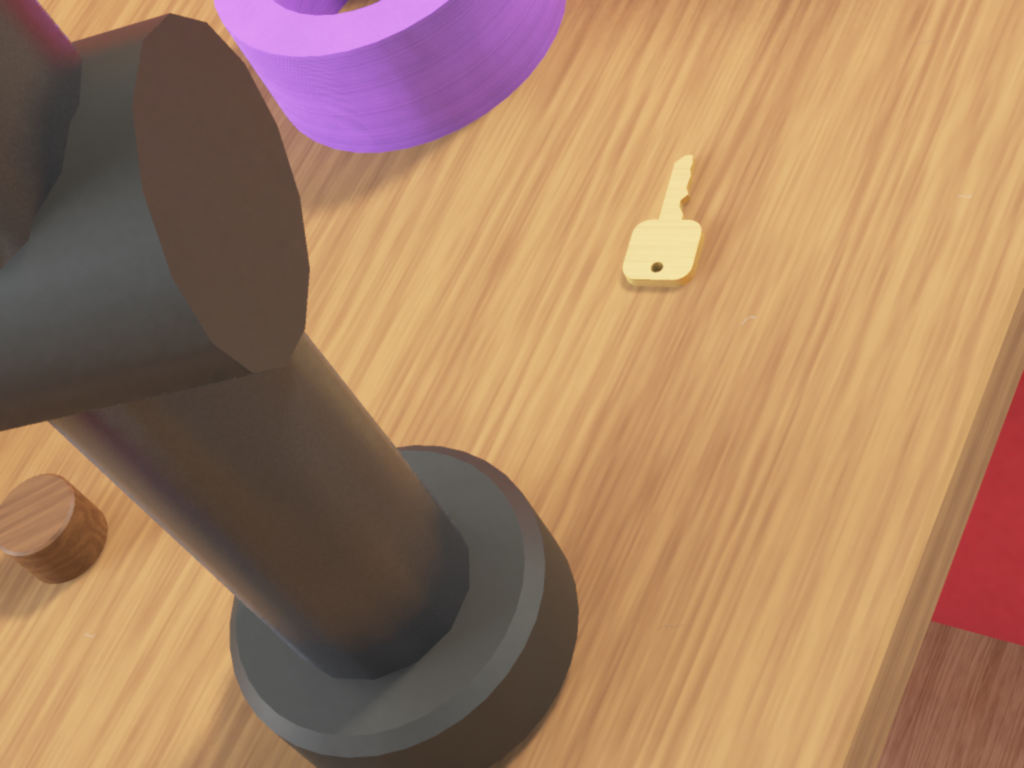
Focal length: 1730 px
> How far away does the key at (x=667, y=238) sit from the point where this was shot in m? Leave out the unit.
0.514
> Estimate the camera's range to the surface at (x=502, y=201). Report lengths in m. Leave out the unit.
0.551
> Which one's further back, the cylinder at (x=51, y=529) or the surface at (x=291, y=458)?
cylinder at (x=51, y=529)
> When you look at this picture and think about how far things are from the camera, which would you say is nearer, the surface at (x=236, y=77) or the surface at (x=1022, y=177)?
surface at (x=236, y=77)
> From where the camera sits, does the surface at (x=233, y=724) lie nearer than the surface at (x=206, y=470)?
no
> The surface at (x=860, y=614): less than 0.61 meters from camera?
yes
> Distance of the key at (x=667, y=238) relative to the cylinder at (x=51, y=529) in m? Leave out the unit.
0.202
